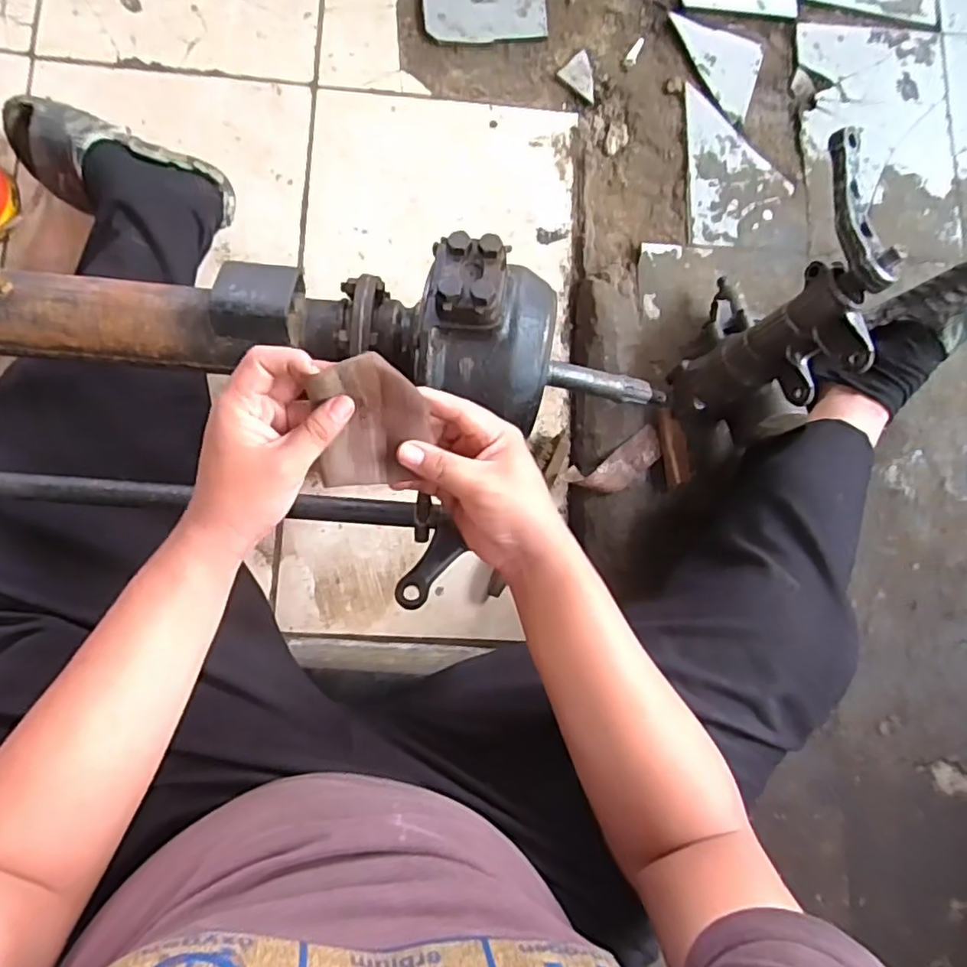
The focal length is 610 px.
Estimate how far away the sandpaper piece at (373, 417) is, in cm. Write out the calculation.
Opposite edges: (369, 352), (369, 485)
Actual span ≈ 9.3 cm
Apparent span = 485 - 352 = 133 px
Distance = focal length · actual span / apparent span = 610 · 9.3 / 133 = 42.7 cm
